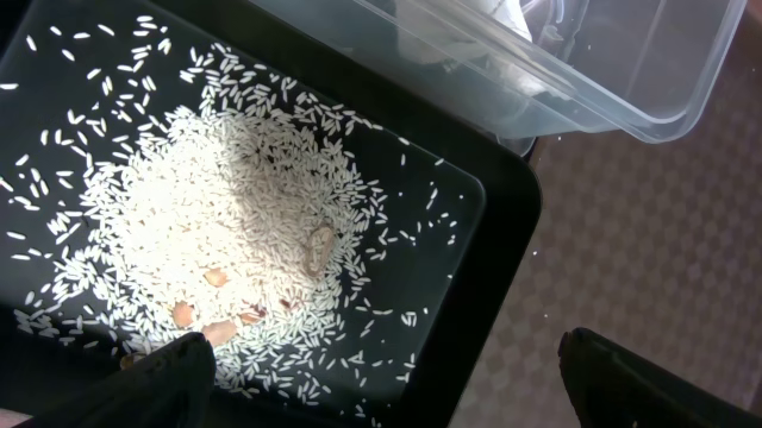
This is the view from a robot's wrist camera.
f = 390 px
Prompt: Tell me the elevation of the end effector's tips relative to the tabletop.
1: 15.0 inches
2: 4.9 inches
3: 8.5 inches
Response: 2: 4.9 inches

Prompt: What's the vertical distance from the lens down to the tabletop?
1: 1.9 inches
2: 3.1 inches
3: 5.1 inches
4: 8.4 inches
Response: 4: 8.4 inches

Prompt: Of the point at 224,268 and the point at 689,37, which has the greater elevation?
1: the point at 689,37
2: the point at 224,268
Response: 1: the point at 689,37

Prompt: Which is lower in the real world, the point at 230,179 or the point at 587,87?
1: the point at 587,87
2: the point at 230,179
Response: 2: the point at 230,179

